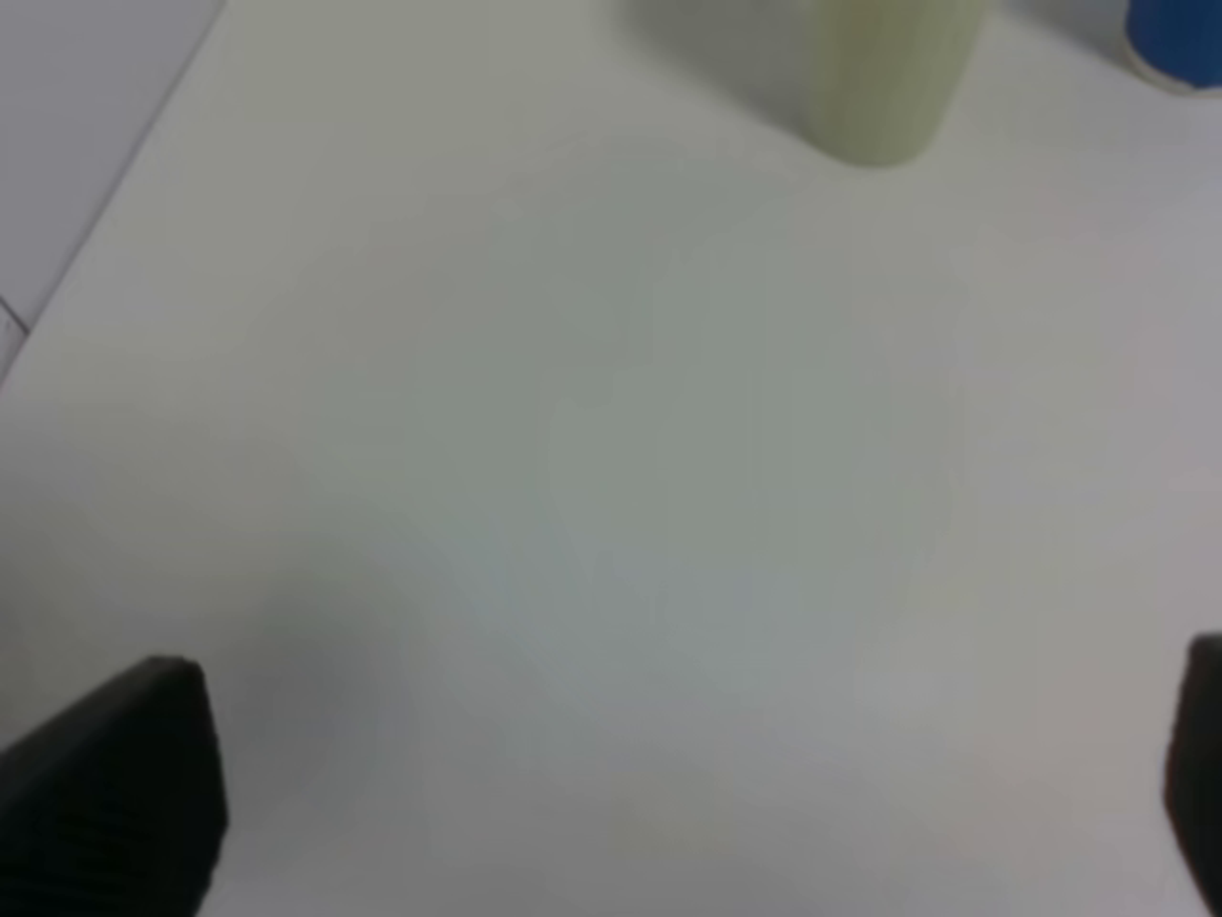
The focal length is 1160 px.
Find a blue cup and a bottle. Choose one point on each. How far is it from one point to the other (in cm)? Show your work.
Blue cup: pixel (1173, 33), depth ≈ 43.1 cm
Bottle: pixel (888, 56), depth ≈ 38.3 cm
Offset across the image ≈ 11.8 cm
Depth offset = 43.1 - 38.3 = 4.8 cm
Straight-line distance = √(offset across the image² + depth offset²) = √(11.8² + 4.8²) = 12.7 cm
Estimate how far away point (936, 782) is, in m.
0.313
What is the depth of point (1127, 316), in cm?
40.0
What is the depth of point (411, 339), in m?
0.396
